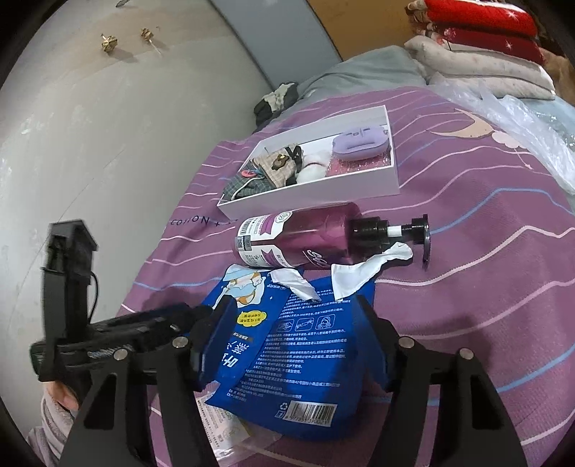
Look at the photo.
1. What's the 3D distance pixel <457, 160> to pixel <456, 171>, in inches?
~0.9 inches
2. How far apart are pixel <168, 124> and pixel <377, 288> in real space, point to point, in inches?
~28.4 inches
3. please estimate depth for pixel <163, 77>
(in inches)
~19.5 inches
4. between pixel <377, 288> and pixel <457, 160> which is further from camera
pixel <457, 160>
5. Give me the range from the camera to pixel <247, 210>. (in inches)
~12.6 inches
6. What's the length of the vector from pixel <163, 77> to pixel <159, 91>, in inches?
~2.8 inches
